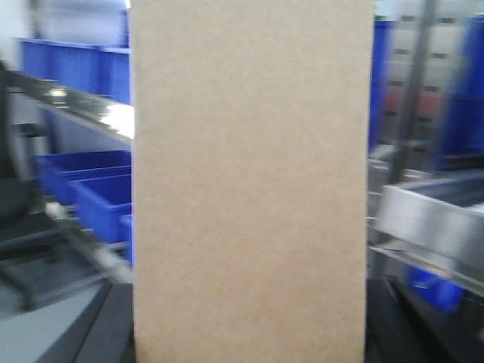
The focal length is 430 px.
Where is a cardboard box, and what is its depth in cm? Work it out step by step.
Position in the image: (254, 197)
Endpoints: (134, 206), (365, 206)
Size in the image = 365 − 134 = 231 px
Real size ≈ 4.8 cm
Distance from the camera = focal length × real size / size in the image = 430 × 4.8 / 231 = 8.9 cm
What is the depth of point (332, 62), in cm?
8.6
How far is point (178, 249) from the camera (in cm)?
8.8
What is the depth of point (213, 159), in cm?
8.7
